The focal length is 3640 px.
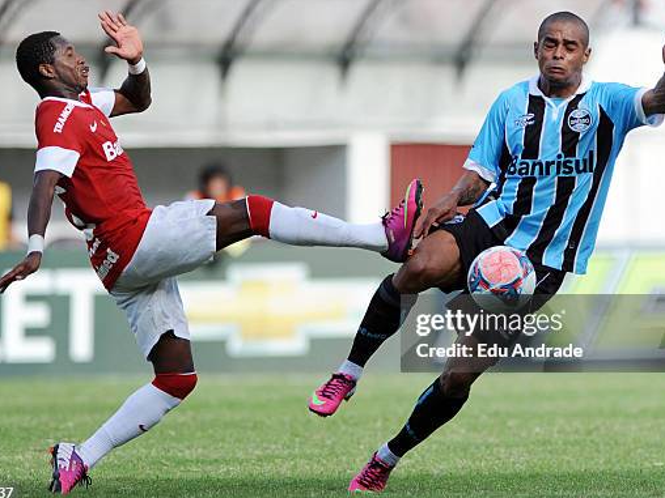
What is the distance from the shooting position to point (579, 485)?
762 inches

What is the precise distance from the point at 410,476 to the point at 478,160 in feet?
8.70

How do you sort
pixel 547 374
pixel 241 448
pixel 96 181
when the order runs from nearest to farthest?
1. pixel 96 181
2. pixel 241 448
3. pixel 547 374

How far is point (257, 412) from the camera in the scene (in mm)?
29001

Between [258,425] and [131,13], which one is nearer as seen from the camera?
[258,425]

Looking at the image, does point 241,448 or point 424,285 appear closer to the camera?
point 424,285

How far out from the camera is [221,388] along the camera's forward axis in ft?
110

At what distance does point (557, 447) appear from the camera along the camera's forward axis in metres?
24.0

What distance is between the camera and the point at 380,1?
46.7 metres

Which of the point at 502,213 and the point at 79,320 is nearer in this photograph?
the point at 502,213

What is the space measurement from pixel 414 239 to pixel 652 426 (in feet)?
29.9

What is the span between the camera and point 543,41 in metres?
18.2

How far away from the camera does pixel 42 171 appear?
17561 mm

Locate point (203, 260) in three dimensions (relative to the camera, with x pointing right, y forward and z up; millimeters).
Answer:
(-643, 18140, -59)

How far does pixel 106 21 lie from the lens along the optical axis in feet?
60.9

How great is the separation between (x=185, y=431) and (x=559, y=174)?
8.25m

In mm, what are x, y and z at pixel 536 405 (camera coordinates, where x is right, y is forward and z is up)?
(1715, 30675, -1324)

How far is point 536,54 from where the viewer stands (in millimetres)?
18469

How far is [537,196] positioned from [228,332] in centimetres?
1739

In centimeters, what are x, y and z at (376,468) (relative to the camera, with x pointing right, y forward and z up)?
(23, 1931, -117)

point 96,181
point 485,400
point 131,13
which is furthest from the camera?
point 131,13

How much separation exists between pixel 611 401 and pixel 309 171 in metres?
19.1

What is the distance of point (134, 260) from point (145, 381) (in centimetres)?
1666
